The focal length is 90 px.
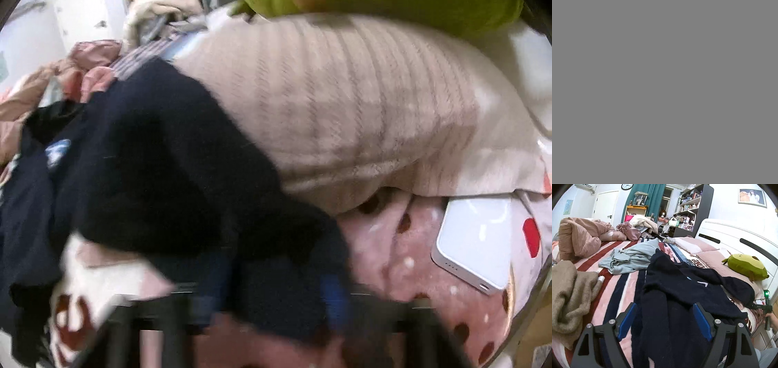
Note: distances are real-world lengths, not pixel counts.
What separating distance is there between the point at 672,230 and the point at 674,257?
41.04 inches

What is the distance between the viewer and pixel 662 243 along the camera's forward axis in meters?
0.545

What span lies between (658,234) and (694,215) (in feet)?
3.172

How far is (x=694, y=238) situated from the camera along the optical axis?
1269 millimetres

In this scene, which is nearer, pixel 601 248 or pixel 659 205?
pixel 601 248

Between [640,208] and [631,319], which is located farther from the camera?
[640,208]

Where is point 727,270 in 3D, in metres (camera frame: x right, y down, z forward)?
(0.440, -0.044, 0.513)

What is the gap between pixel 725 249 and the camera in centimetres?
83.6

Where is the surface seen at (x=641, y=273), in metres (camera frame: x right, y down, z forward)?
(-0.103, -0.010, 0.383)

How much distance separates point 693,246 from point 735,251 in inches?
20.02

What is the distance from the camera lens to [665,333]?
6.19 inches

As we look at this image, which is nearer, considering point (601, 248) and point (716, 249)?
point (601, 248)

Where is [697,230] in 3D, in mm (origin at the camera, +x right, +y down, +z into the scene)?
(597, -862, 1428)

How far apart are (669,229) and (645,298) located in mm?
1758

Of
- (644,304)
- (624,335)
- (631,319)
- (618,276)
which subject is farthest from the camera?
(618,276)

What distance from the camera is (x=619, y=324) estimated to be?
6.3 centimetres

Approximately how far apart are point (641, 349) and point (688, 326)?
0.130 m

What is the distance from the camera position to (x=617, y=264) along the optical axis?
0.375 metres

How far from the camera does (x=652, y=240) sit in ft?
1.549

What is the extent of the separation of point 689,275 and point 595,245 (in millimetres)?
632

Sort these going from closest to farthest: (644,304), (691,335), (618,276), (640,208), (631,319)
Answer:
1. (631,319)
2. (691,335)
3. (644,304)
4. (618,276)
5. (640,208)

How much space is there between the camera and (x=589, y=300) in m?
0.161

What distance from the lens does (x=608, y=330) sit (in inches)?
2.07
